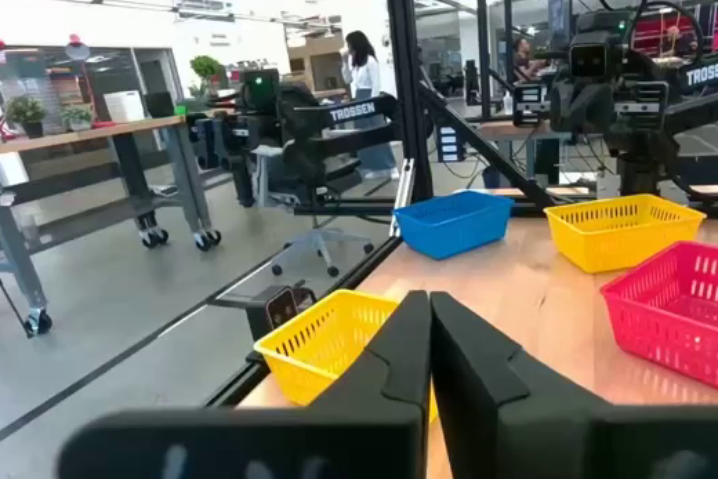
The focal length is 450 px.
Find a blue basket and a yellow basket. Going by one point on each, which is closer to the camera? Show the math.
Blue basket: pixel (453, 222), depth ≈ 62.9 cm
Yellow basket: pixel (612, 232), depth ≈ 50.8 cm
Compare the depths: 50.8 < 62.9
Closer: yellow basket
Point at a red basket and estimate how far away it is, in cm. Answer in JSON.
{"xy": [704, 305], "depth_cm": 43.8}
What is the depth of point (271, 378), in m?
0.414
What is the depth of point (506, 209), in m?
0.665
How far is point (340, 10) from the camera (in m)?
4.650
